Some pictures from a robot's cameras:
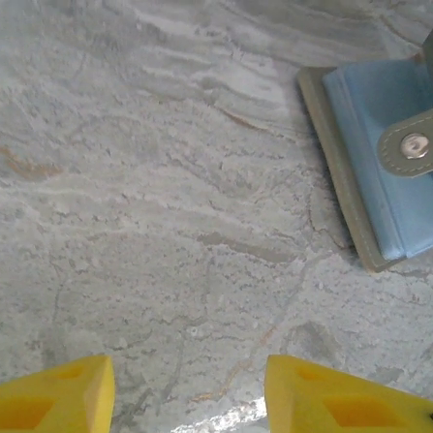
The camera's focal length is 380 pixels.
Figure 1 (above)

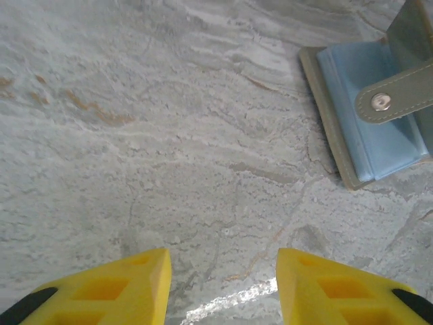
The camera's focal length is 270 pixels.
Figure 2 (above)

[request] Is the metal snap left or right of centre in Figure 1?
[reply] Right.
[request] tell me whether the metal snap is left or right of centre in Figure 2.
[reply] Right.
